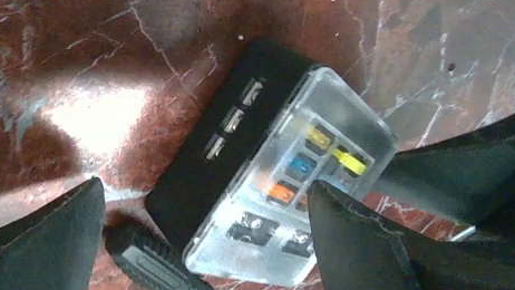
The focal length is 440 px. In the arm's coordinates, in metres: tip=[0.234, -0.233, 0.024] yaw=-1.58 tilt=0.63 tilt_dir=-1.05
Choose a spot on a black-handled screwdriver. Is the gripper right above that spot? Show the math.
Black-handled screwdriver: pixel (151, 263)
Where the gripper would land: (154, 146)
Gap right in the image ≈ -0.013 m
Gap up in the image ≈ -0.043 m
Image right, in the arm's axes = (cos(yaw), sin(yaw)) = (cos(-1.58), sin(-1.58)) = (-0.009, -1.000)
Image up, in the arm's axes = (-sin(yaw), cos(yaw)) = (1.000, -0.009)
Move = gap right * image right + gap up * image up = -0.013 * (-0.009, -1.000) + (-0.043) * (1.000, -0.009) = (-0.043, 0.013) m
New position = tip + move = (0.234, -0.233) + (-0.043, 0.013) = (0.191, -0.220) m
Distance to move = sqrt((-0.043)^2 + 0.013^2) = 0.045 m
Lined up (within 0.02 m)? 0.045 >= 0.02, so no
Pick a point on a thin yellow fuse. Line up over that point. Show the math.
Thin yellow fuse: pixel (348, 161)
Where the gripper would land: (154, 146)
Gap right in the image ≈ 0.072 m
Gap up in the image ≈ -0.013 m
Image right, in the arm's axes = (cos(yaw), sin(yaw)) = (cos(-1.58), sin(-1.58)) = (-0.009, -1.000)
Image up, in the arm's axes = (-sin(yaw), cos(yaw)) = (1.000, -0.009)
Move = gap right * image right + gap up * image up = 0.072 * (-0.009, -1.000) + (-0.013) * (1.000, -0.009) = (-0.014, -0.072) m
New position = tip + move = (0.234, -0.233) + (-0.014, -0.072) = (0.220, -0.305) m
Distance to move = sqrt((-0.014)^2 + (-0.072)^2) = 0.073 m
Lined up before the move (within 0.02 m)? 0.073 >= 0.02, so no
